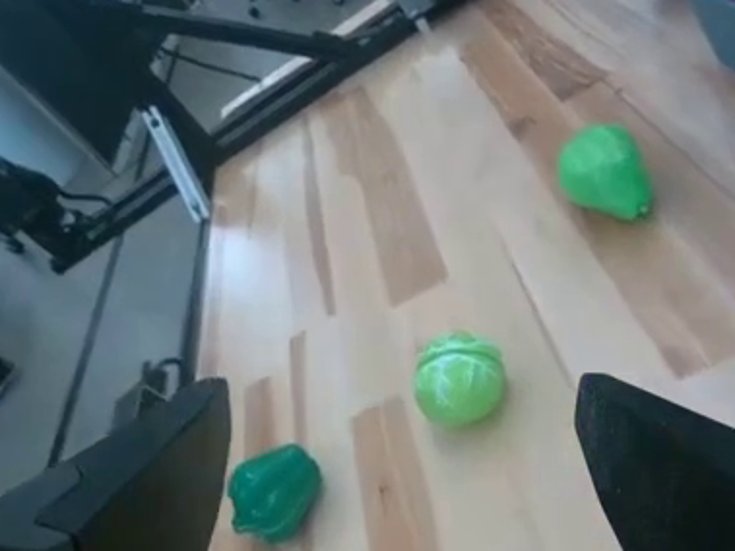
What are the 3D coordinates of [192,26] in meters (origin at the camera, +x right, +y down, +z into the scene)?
(-0.191, -0.272, 0.687)

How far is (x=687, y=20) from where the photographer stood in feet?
1.553

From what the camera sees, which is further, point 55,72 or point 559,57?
point 55,72

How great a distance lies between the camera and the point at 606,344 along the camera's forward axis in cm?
33.4

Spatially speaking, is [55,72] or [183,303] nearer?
[183,303]

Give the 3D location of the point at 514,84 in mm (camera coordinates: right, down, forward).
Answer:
(125, -162, 543)

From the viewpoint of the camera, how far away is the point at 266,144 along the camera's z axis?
756mm

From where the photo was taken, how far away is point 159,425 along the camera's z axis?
0.083 meters

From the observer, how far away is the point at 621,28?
1.681 feet

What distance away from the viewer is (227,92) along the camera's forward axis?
873mm

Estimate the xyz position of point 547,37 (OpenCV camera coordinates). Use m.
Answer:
(0.158, -0.208, 0.562)

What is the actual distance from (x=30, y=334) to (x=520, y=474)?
3.160 meters

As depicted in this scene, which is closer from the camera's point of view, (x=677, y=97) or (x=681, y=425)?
(x=681, y=425)

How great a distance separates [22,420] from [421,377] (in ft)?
8.488

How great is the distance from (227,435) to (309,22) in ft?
3.362

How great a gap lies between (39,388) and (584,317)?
2672 mm

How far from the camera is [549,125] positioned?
0.482 m

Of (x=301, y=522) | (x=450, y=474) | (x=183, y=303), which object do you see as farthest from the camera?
(x=183, y=303)

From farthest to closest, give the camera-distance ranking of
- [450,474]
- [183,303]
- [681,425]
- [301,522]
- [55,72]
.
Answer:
[55,72], [183,303], [301,522], [450,474], [681,425]

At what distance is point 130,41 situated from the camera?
0.692 metres

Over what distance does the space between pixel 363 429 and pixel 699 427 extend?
1.032 feet

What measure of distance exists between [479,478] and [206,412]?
0.856 feet

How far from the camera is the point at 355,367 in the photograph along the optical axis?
1.394 feet
